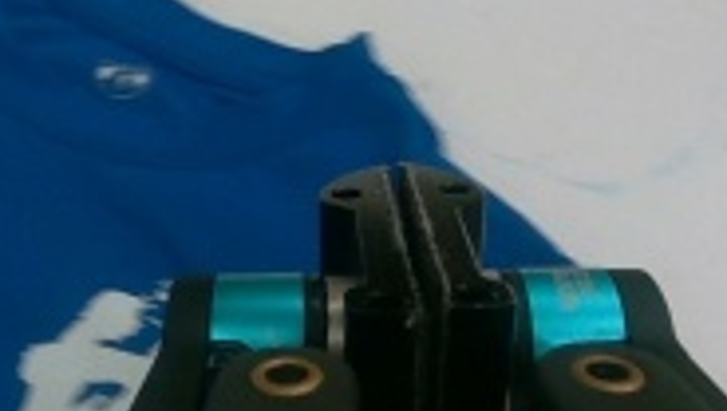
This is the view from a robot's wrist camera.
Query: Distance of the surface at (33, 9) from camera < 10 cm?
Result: nope
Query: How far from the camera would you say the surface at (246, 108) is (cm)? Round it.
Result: 24 cm
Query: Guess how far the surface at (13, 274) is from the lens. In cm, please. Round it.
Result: 21 cm
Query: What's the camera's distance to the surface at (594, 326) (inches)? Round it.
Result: 3 in
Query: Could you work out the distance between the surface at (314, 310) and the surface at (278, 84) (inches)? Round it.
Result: 7 in
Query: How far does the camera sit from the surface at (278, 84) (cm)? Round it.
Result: 25 cm
